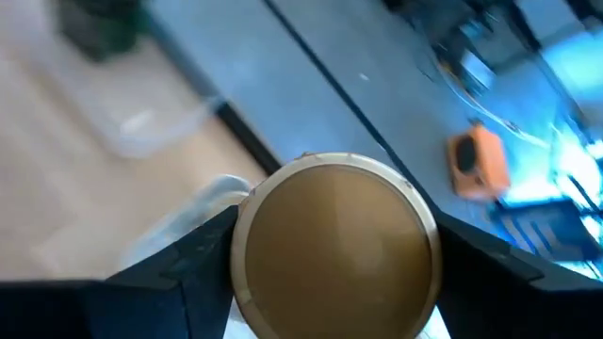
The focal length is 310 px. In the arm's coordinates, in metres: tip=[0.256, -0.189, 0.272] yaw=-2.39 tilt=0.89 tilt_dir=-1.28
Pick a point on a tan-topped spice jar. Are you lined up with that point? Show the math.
Tan-topped spice jar: at (335, 247)
Going straight down, the gripper lands at: (331, 221)
Gap right in the picture ≈ -0.012 m
Gap up in the picture ≈ -0.012 m
Picture right, in the arm's axes = (cos(yaw), sin(yaw)) = (cos(-2.39), sin(-2.39)) = (-0.731, -0.683)
Picture up, in the arm's axes = (-sin(yaw), cos(yaw)) = (0.683, -0.731)
Move = gap right · picture right + gap up · picture up = -0.012 · (-0.731, -0.683) + (-0.012) · (0.683, -0.731) = (0.001, 0.017) m
New position = tip + move = (0.256, -0.189) + (0.001, 0.017) = (0.257, -0.172) m
Distance to move = √(0.001² + 0.017²) = 0.017 m
Lined up (within 0.02 m)? 0.017 < 0.02, so yes
